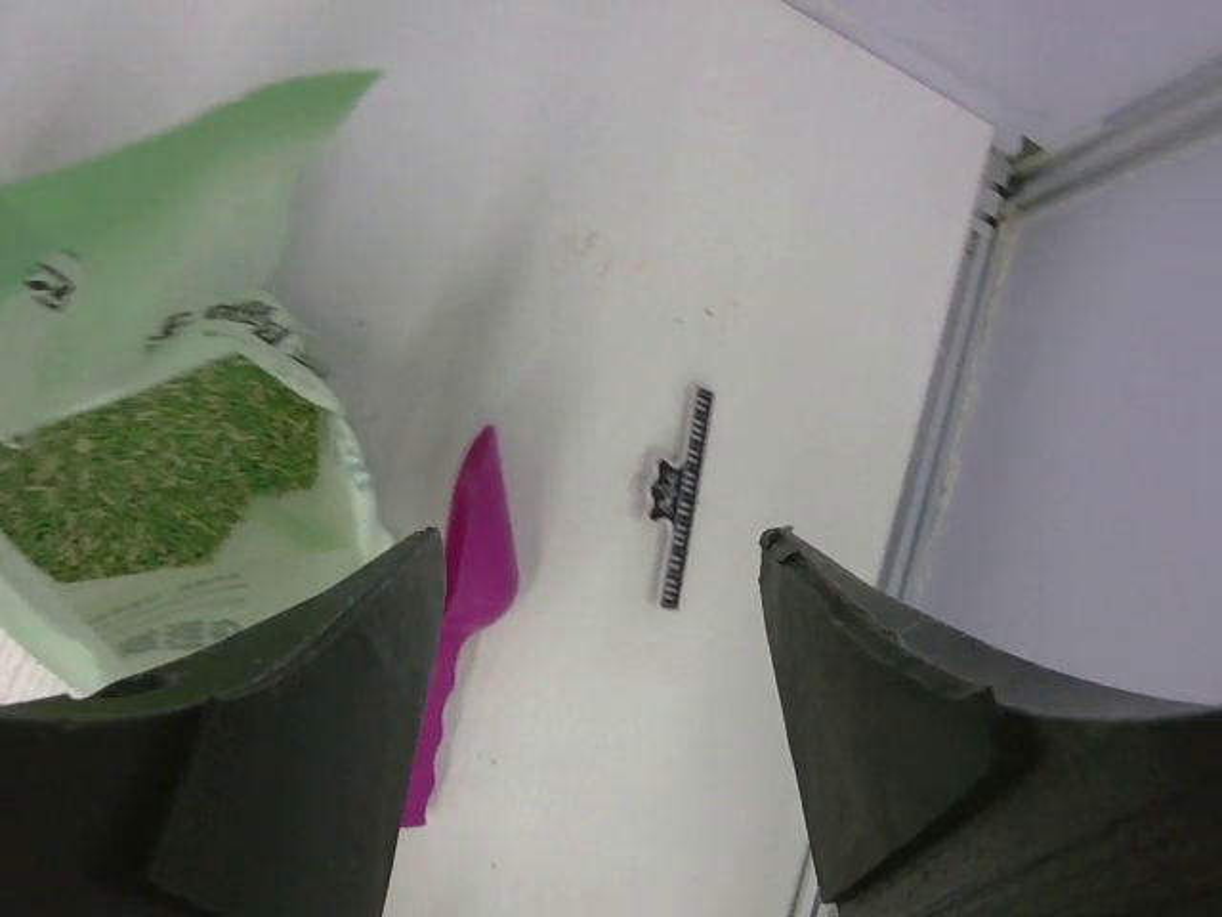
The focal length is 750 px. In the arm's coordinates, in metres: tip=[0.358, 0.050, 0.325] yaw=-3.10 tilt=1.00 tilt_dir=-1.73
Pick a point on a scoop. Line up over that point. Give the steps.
Scoop: at (482, 562)
Spot straight below the gripper: (463, 533)
Offset right in the image ≈ 0.010 m
Offset up in the image ≈ -0.015 m
Image right, in the arm's axes = (cos(yaw), sin(yaw)) = (cos(-3.10), sin(-3.10)) = (-0.999, -0.042)
Image up, in the arm's axes = (-sin(yaw), cos(yaw)) = (0.042, -0.999)
Move = offset right × image right + offset up × image up = 0.010 × (-0.999, -0.042) + (-0.015) × (0.042, -0.999) = (-0.011, 0.015) m
New position = tip + move = (0.358, 0.050) + (-0.011, 0.015) = (0.347, 0.065) m
Length of the move = √((-0.011)² + 0.015²) = 0.019 m
Already lined up (within 0.02 m)? 0.019 < 0.02, so yes
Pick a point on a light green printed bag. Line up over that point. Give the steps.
Light green printed bag: at (188, 495)
Spot straight below the gripper: (463, 533)
Offset right in the image ≈ -0.134 m
Offset up in the image ≈ 0.020 m
Image right, in the arm's axes = (cos(yaw), sin(yaw)) = (cos(-3.10), sin(-3.10)) = (-0.999, -0.042)
Image up, in the arm's axes = (-sin(yaw), cos(yaw)) = (0.042, -0.999)
Move = offset right × image right + offset up × image up = -0.134 × (-0.999, -0.042) + 0.020 × (0.042, -0.999) = (0.135, -0.014) m
New position = tip + move = (0.358, 0.050) + (0.135, -0.014) = (0.493, 0.036) m
Length of the move = √(0.135² + (-0.014)²) = 0.136 m
Already lined up (within 0.02 m)? 0.136 ≥ 0.02, so no
